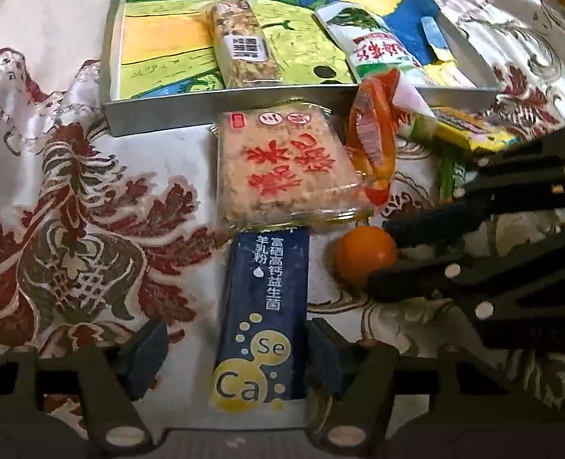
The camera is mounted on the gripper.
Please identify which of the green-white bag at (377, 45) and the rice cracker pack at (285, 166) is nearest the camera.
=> the rice cracker pack
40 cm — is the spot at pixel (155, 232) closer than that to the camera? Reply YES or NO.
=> YES
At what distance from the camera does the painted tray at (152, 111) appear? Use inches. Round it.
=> 10 in
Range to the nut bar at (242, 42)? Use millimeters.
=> 272 mm
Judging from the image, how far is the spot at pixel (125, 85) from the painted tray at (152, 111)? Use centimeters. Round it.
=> 6 cm
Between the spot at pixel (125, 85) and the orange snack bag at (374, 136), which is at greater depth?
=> the spot at pixel (125, 85)
